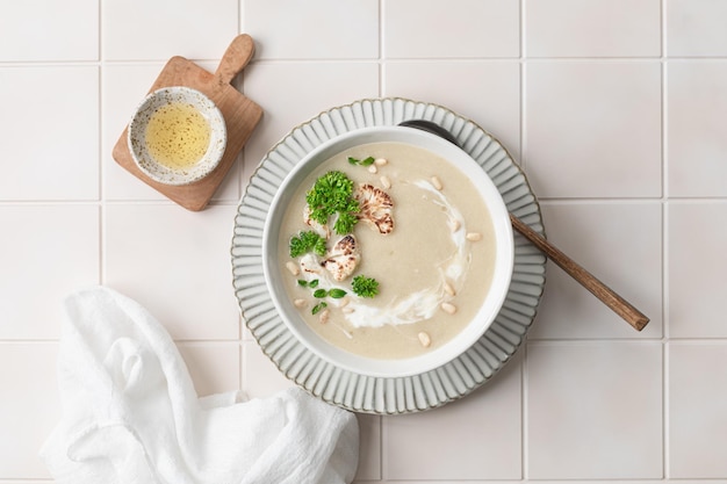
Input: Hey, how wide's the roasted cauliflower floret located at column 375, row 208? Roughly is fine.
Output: 26 mm
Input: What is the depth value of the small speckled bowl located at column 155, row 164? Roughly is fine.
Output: 796 mm
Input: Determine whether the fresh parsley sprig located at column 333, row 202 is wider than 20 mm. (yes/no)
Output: Yes
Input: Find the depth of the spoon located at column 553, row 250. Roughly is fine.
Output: 775 mm
